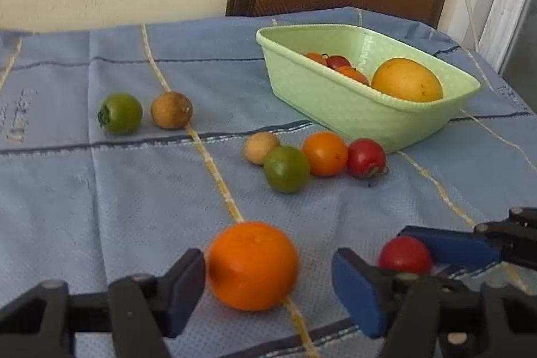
Query: In the robot's view, is the green fruit near x=287, y=168 narrower than 1 cm?
Result: no
Query: Which way should someone move the yellow fruit near x=399, y=77 so it appears centred left-to-right in the photo, with the camera unchanged?
Result: left
Query: Does sliding the tomato near x=405, y=254 across to the basket near x=347, y=107 bring it closer to the camera or take it farther from the camera?
Result: farther
Query: To place the yellow fruit near x=399, y=77 at the green fruit near x=287, y=168, which direction across the image would it travel, left or right?
Result: left
Query: Depth from the camera, the yellow fruit near x=399, y=77 as reference: is the tomato near x=405, y=254 farther or closer?
Result: closer
Query: Moving the tomato near x=405, y=254 horizontally to reach the green fruit near x=287, y=168: right or left?
Result: left
Query: Which is it in the photo: is the green fruit near x=287, y=168 up or down from the tomato near x=405, y=254?
Result: up
Query: To land on the yellow fruit near x=399, y=77, should the green fruit near x=287, y=168 move up or down on screen?
Result: up
